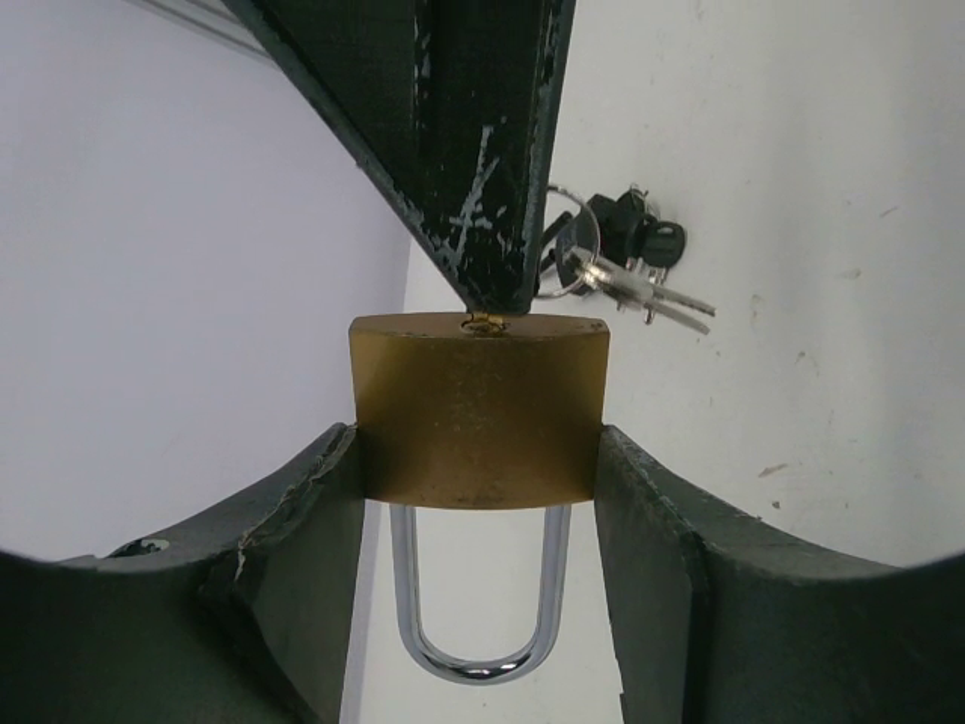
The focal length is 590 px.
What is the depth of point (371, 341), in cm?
12.9
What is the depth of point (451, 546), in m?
0.518
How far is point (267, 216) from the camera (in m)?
0.690
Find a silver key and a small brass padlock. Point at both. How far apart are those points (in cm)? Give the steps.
Silver key: pixel (624, 285), depth: about 38.7 cm
Small brass padlock: pixel (480, 408), depth: about 12.9 cm
Gap in the image plane: about 11.2 cm
Depth gap = 38.7 - 12.9 = 25.8 cm
Distance = sqrt(gap in the image plane^2 + depth gap^2) = sqrt(11.2^2 + 25.8^2) = 28.1 cm
